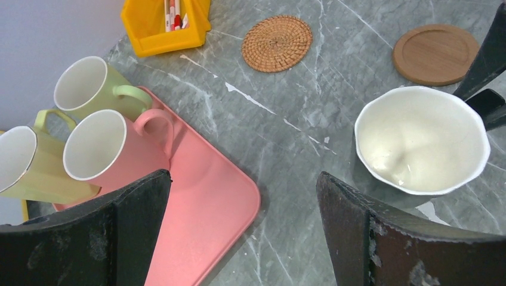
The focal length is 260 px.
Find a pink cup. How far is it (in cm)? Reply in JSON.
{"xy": [125, 147], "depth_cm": 26.3}
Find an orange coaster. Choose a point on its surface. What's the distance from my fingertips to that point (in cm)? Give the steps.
Where the fingertips would meet: at (241, 174), depth ≈ 14.9 cm
Orange coaster: at (278, 40), depth ≈ 38.7 cm
Forward = object depth − fingertip depth = 38.7 − 14.9 = 23.8 cm
Right of the fingertips ≈ 4.5 cm
Down from the fingertips ≈ -17.5 cm
Straight-line distance = √(forward² + right² + down²) = √(23.8² + 4.5² + (-17.5)²) = 29.9 cm
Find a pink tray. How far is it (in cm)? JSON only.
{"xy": [213, 205], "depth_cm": 31.9}
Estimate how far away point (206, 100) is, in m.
0.388
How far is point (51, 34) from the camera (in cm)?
43.4
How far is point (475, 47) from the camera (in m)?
0.298
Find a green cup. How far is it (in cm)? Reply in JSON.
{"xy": [92, 78], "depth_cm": 35.1}
